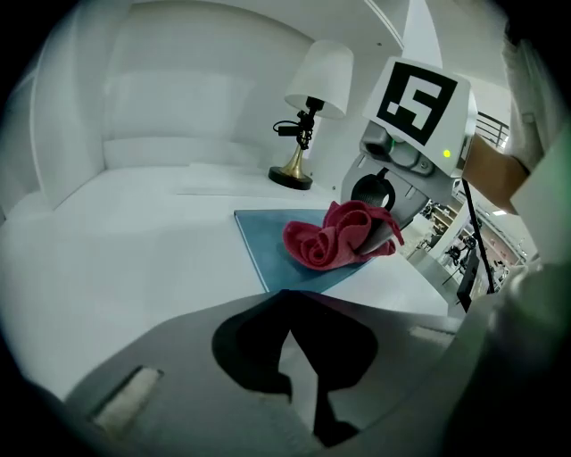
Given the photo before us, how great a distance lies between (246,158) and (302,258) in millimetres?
374

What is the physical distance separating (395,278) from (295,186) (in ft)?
0.953

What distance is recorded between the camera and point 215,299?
0.290 ft

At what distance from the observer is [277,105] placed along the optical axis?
1.086ft

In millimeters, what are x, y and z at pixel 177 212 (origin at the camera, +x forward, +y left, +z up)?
(154, 151, 19)

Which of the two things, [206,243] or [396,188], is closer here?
[396,188]

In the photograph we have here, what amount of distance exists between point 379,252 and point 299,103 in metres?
0.355

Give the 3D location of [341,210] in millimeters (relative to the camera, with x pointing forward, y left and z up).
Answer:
(134, -56, 18)

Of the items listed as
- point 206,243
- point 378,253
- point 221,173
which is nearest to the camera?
point 206,243

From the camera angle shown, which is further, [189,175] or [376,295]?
[189,175]

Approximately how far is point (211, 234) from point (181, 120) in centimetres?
35.9

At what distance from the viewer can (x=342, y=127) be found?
1.137ft

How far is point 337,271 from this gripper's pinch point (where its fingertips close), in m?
0.064

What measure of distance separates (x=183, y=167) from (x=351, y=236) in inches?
15.84

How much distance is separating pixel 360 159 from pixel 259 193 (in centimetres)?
19.3

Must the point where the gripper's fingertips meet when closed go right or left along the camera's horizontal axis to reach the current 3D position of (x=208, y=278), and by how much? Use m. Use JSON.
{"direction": "left", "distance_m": 0.075}

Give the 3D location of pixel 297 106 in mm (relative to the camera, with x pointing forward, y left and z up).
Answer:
(275, -26, 307)

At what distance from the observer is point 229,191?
23.8cm

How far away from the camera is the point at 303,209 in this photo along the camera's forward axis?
26.4 centimetres

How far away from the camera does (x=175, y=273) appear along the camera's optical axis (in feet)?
0.302

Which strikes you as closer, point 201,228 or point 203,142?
point 201,228

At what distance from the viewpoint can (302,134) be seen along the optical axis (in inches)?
11.85

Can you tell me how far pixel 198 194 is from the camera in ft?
0.680

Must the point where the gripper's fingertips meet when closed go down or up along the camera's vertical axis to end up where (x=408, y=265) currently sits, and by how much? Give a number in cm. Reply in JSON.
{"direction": "down", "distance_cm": 2.5}

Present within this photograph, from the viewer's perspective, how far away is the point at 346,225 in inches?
4.79

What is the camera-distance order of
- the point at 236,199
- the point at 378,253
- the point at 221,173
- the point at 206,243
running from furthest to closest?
the point at 221,173 > the point at 236,199 > the point at 378,253 > the point at 206,243

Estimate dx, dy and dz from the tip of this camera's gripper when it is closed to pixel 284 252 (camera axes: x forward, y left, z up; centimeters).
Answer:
(4.1, 1.2, 2.5)
